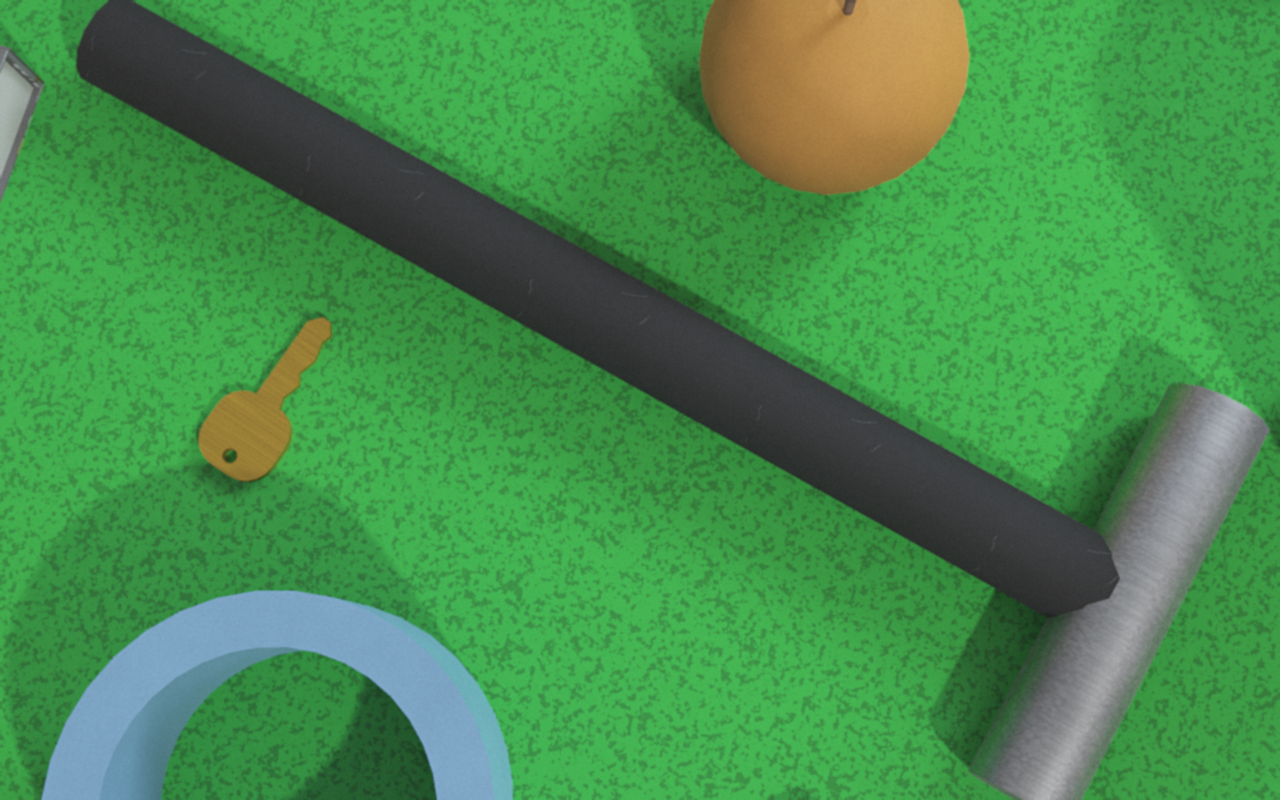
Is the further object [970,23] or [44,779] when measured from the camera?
[970,23]

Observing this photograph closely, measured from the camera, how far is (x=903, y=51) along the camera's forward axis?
0.38 meters

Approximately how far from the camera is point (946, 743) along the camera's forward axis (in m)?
0.41

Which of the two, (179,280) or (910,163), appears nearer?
(910,163)

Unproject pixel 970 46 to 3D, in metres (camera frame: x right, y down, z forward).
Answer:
(0.090, -0.096, 0.438)

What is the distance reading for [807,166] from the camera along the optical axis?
1.281 ft

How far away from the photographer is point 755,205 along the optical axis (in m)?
0.43

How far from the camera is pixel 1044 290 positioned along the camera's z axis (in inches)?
16.80

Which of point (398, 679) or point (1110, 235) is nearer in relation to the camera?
point (398, 679)

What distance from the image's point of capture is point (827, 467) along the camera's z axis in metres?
0.40

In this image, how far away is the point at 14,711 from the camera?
410 mm

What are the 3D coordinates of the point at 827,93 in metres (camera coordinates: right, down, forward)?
(0.044, -0.071, 0.376)

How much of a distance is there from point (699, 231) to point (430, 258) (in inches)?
2.86

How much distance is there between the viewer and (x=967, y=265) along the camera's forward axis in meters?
0.43

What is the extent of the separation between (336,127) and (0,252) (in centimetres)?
10.0

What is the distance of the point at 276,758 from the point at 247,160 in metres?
0.15

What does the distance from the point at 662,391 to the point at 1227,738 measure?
167mm

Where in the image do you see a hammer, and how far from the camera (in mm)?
(754,397), 397 mm
